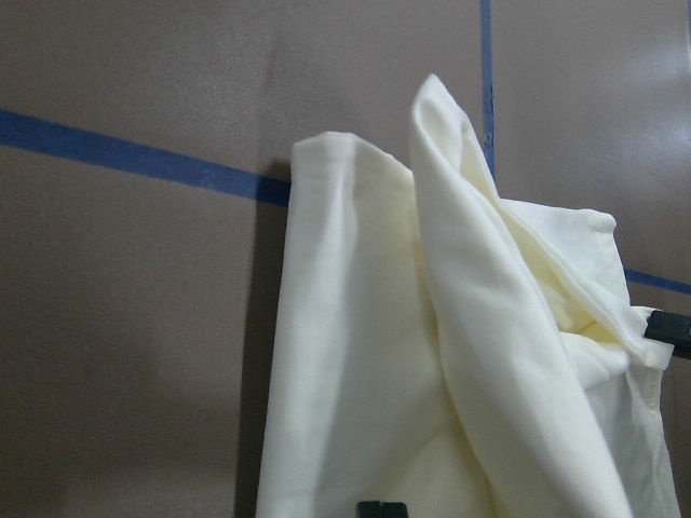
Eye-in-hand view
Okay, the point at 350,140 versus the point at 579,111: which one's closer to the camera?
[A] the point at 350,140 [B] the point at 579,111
A
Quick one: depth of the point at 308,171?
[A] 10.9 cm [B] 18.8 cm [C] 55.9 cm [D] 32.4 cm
B
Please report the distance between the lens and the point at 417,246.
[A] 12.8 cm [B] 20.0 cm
B
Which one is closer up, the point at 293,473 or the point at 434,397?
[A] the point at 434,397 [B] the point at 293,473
B
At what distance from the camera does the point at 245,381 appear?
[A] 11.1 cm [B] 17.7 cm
B
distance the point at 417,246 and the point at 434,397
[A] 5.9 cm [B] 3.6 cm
A
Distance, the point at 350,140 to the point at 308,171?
2.1 cm.
